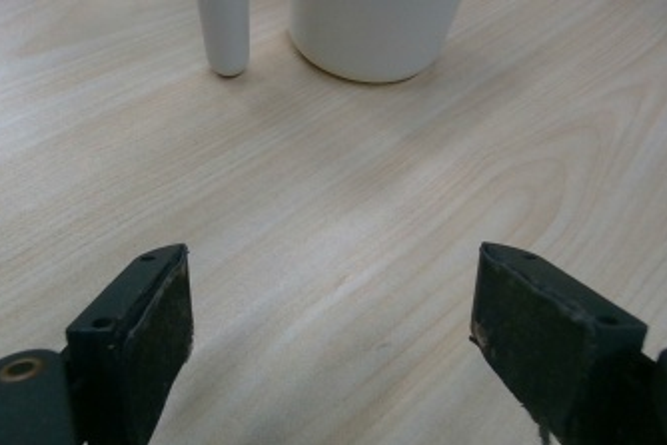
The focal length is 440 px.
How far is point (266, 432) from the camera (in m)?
0.111
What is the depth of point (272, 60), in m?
0.192
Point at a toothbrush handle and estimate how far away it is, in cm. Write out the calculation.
Location: (226, 64)
Edge pixels: (204, 37), (248, 37)
Size in pixels = 248 - 204 = 44 px
Physical size ≈ 1.7 cm
Depth = focal length × physical size / size in pixels = 440 × 1.7 / 44 = 17.0 cm
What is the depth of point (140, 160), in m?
0.156
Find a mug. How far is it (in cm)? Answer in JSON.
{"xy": [372, 40], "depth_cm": 16.9}
